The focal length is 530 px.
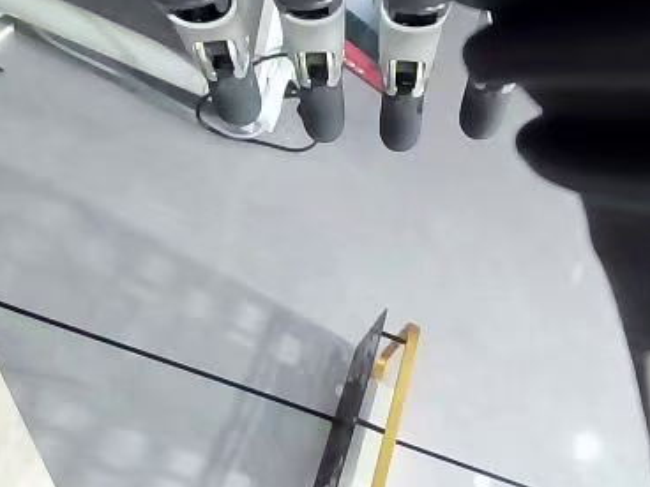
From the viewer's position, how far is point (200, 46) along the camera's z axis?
0.140 m

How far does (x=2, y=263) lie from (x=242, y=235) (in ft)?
0.908

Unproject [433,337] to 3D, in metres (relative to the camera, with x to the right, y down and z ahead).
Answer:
(0.154, 0.133, 0.748)

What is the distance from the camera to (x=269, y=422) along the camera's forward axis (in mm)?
638

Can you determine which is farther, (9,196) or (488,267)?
(488,267)

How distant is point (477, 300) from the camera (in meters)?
0.799

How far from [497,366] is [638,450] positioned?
232 millimetres

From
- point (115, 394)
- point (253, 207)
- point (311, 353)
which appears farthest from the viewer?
point (253, 207)

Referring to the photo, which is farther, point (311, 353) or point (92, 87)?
point (92, 87)

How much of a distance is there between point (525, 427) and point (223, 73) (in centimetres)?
69.5

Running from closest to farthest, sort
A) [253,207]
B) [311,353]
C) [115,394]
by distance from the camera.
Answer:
[115,394], [311,353], [253,207]

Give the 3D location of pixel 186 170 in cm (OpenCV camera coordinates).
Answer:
(-20.0, -10.8, 79.3)

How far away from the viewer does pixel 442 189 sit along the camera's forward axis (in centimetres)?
90.0

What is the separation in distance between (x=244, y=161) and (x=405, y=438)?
457 mm

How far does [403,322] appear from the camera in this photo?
750 mm

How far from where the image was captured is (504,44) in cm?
6.5

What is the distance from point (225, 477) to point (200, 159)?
43.5cm

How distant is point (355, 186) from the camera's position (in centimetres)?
85.7

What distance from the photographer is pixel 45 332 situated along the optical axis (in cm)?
62.4

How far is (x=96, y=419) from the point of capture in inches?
23.35

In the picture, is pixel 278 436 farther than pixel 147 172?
No

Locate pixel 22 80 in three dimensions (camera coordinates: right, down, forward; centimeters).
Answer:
(-43.7, -23.9, 80.1)

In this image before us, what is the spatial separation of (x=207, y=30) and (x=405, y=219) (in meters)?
0.735
